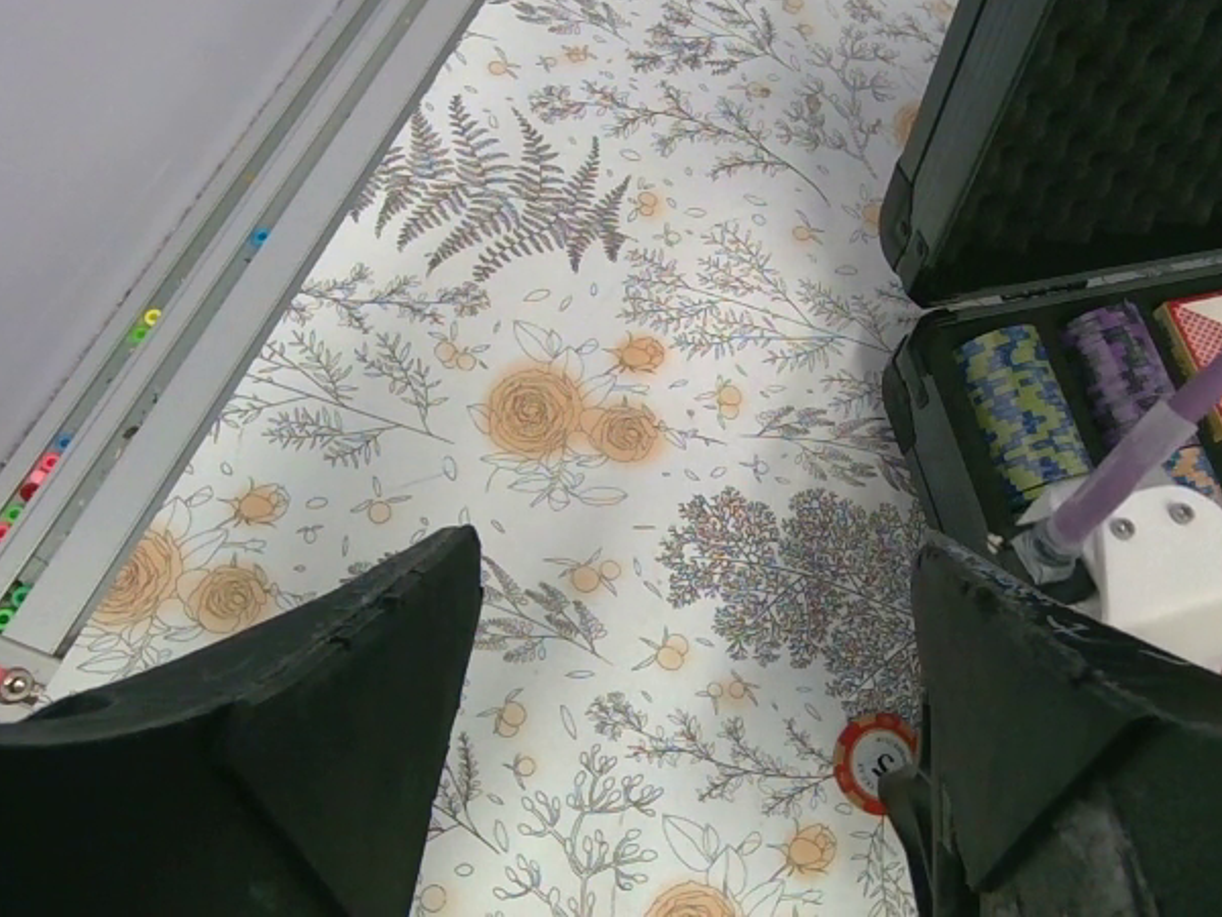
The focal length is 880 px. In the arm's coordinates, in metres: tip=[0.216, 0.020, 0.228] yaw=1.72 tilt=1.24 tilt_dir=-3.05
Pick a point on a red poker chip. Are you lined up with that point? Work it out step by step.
Red poker chip: at (874, 744)
Going straight down, the gripper lands at: (612, 675)
Offset right in the image ≈ 0.108 m
Offset up in the image ≈ -0.026 m
Image right, in the arm's axes = (cos(yaw), sin(yaw)) = (cos(1.72), sin(1.72)) = (-0.149, 0.989)
Image up, in the arm's axes = (-sin(yaw), cos(yaw)) = (-0.989, -0.149)
Move = offset right * image right + offset up * image up = 0.108 * (-0.149, 0.989) + (-0.026) * (-0.989, -0.149) = (0.010, 0.111) m
Target = tip + move = (0.216, 0.020) + (0.010, 0.111) = (0.226, 0.131) m
Length of the move = sqrt(0.010^2 + 0.111^2) = 0.111 m
Lined up (within 0.02 m)? 0.111 >= 0.02, so no
